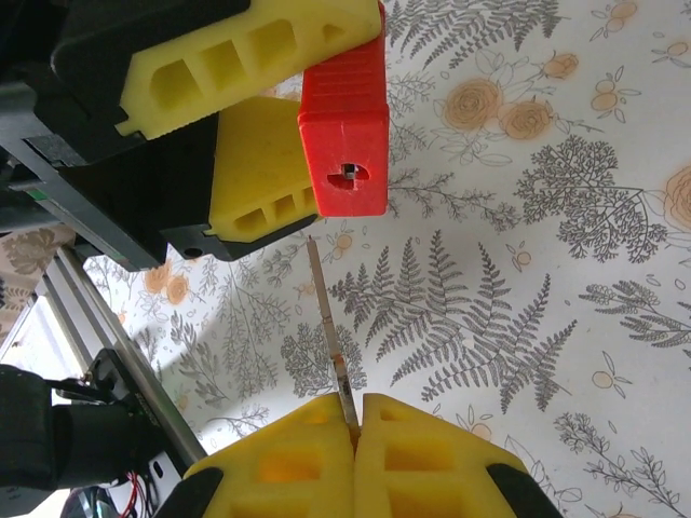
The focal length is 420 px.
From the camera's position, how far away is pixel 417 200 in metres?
0.29

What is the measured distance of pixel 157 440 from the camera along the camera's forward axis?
0.34 metres

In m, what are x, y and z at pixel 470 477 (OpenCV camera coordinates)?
(0.018, 0.032, 0.060)

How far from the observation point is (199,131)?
0.15m

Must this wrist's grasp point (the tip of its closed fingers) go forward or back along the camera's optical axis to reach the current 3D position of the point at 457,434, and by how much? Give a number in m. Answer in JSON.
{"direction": "back", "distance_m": 0.020}

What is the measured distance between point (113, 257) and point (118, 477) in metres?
0.29

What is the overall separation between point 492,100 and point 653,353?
17.7cm

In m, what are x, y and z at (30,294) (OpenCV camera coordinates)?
(-0.427, 0.048, 0.559)

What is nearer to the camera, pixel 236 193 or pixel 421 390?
pixel 236 193

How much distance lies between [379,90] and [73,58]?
0.06 metres

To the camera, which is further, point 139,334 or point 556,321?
point 139,334

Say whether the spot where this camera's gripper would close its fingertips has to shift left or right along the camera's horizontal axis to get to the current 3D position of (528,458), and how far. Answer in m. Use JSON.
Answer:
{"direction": "right", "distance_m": 0.090}

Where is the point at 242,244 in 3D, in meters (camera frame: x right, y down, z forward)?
(-0.036, -0.005, 0.142)

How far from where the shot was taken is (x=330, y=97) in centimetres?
9.4

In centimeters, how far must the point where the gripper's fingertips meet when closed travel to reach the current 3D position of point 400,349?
17.5

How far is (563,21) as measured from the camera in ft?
0.88

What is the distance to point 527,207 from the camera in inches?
9.72

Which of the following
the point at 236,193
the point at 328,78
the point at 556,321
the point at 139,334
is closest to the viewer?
the point at 328,78

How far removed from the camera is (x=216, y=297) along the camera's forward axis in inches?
14.43

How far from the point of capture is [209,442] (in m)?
0.32

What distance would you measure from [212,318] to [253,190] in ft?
0.84

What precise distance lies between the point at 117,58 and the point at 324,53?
0.04 metres

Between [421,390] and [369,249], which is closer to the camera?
[421,390]

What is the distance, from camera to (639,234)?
213 mm

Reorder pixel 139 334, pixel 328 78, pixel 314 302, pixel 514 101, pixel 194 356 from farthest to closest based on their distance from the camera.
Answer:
pixel 139 334, pixel 194 356, pixel 314 302, pixel 514 101, pixel 328 78

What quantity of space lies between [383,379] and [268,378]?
9.5 cm

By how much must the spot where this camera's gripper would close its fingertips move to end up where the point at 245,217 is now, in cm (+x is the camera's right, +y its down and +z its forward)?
(-3.5, -4.9, 4.5)
